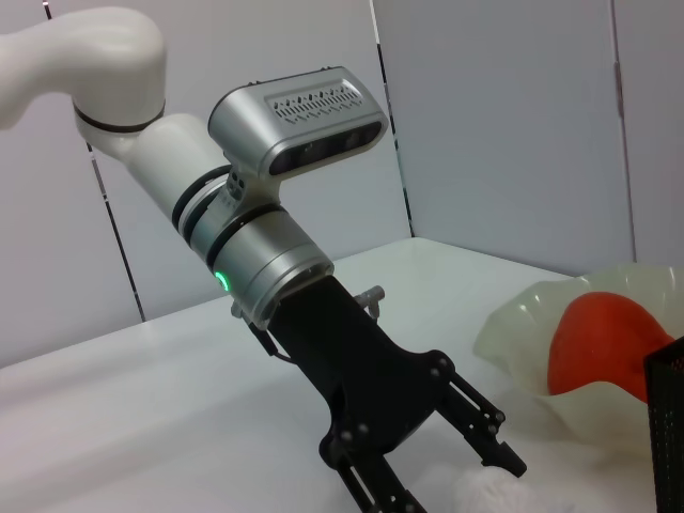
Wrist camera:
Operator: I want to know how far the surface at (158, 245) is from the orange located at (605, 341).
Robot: Roughly 24.0 in
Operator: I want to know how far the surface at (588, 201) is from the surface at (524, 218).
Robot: Roughly 4.1 in
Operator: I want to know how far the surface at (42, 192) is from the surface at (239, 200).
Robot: Roughly 21.3 in
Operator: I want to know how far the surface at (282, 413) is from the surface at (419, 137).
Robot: Roughly 19.2 in
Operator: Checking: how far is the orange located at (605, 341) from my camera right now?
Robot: Roughly 16.1 in
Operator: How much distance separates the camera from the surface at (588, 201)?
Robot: Roughly 25.4 in
